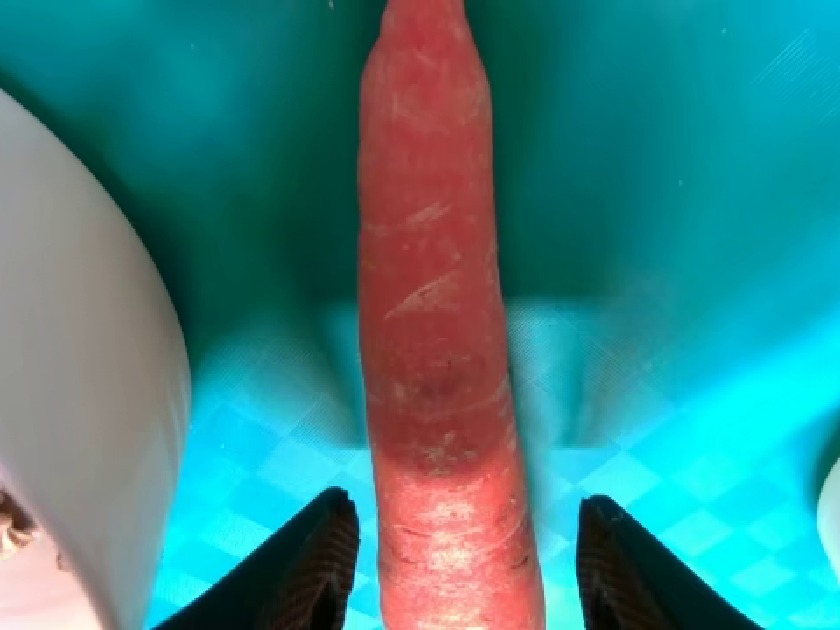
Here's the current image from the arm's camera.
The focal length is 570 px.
Relative to the gripper, the white bowl near 49,357 is on the left.
Horizontally in the image, the white bowl near 49,357 is, relative to the carrot near 457,550, to the left.
With the white bowl near 49,357 as reference, camera depth of the carrot near 457,550: farther.
The way the white bowl near 49,357 must go, vertically in the frame, to land at the carrot near 457,550 is down.
